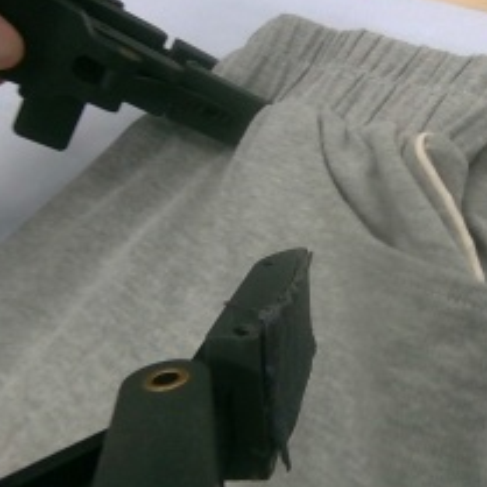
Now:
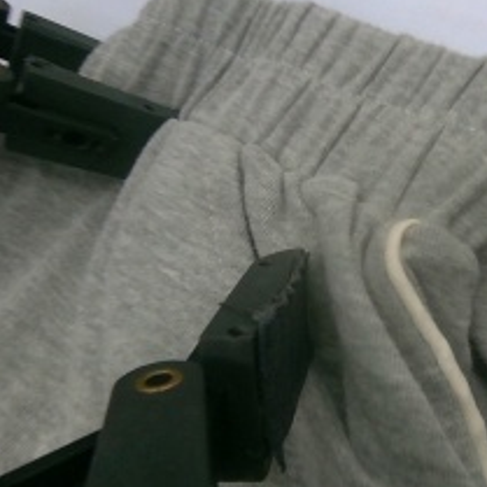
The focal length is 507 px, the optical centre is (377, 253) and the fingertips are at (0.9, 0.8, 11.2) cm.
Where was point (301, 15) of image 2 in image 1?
[358, 37]
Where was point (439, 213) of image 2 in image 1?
[445, 132]
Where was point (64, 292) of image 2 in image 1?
[202, 206]
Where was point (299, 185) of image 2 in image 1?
[358, 130]
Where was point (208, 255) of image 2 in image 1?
[300, 167]
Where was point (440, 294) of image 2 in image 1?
[445, 173]
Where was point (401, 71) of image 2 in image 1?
[422, 66]
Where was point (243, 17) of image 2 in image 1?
[318, 41]
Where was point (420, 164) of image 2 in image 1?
[434, 111]
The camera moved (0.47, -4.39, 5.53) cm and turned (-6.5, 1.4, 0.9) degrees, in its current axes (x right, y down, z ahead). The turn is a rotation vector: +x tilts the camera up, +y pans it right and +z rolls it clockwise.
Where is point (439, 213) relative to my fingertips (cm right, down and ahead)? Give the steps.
Same point in image 1: (445, 132)
Lens distortion: small
Without the rotation = (445, 132) rotated by (6.5, -1.4, -0.9) degrees = (432, 69)
Shift in y = 69 - 213 = -144 px
Pixels from centre = 69 - 253 = -184 px
Depth = (focal length * move down - pixels from centre * move ahead) / shift = (507 * (-4.39) - (-184) * 5.53) / (-144) = (-2225.73 - (-1017.52)) / (-144) = -1208.21 / (-144) = 8.4 cm
Right of the camera = (x - centre x) * depth / focal length = (439 - 377) * 8.4 / 507 = 1.0 cm
Down from the camera = (y - centre y) * depth / focal length = (213 - 253) * 8.4 / 507 = -0.7 cm
From the fingertips = (right, down, depth) - fingertips = (1.0, -0.7, 8.4) - (0.9, 0.8, 11.2) = (0.1, -1.5, -2.8) cm
Would the fingertips close on that exact spot? no
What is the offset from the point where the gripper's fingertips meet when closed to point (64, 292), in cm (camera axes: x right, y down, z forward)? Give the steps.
Same point in image 1: (202, 206)
Lens distortion: small
Without the rotation = (202, 206) rotated by (6.5, -1.4, -0.9) degrees = (184, 149)
Shift in y = 149 - 292 = -143 px
Pixels from centre = 149 - 253 = -104 px
Depth = (focal length * move down - pixels from centre * move ahead) / shift = (507 * (-4.39) - (-104) * 5.53) / (-143) = (-2225.73 - (-575.12)) / (-143) = -1650.61 / (-143) = 11.5 cm
Right of the camera = (x - centre x) * depth / focal length = (64 - 377) * 11.5 / 507 = -7.1 cm
Down from the camera = (y - centre y) * depth / focal length = (292 - 253) * 11.5 / 507 = 0.9 cm
From the fingertips = (right, down, depth) - fingertips = (-7.1, 0.9, 11.5) - (0.9, 0.8, 11.2) = (-8.0, 0.1, 0.3) cm
Would the fingertips close on that exact spot? no
